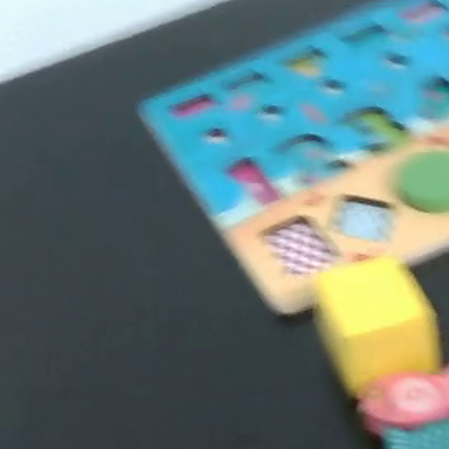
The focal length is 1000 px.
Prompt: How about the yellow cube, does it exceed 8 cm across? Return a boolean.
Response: false

